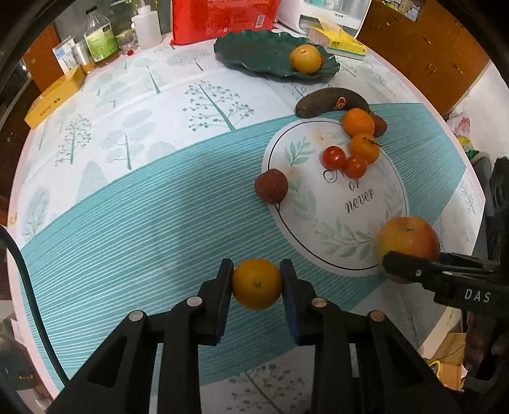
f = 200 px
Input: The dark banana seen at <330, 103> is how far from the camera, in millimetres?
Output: Roughly 221 millimetres.
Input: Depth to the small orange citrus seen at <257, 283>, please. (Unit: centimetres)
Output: Roughly 9.4 centimetres.
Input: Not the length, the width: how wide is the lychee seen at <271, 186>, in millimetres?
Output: Roughly 31 millimetres.
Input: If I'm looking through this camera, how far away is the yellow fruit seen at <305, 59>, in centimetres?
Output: Roughly 23.2 centimetres.
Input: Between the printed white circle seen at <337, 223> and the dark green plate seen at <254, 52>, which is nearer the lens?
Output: The printed white circle.
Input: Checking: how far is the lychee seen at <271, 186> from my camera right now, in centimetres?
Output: Roughly 16.4 centimetres.
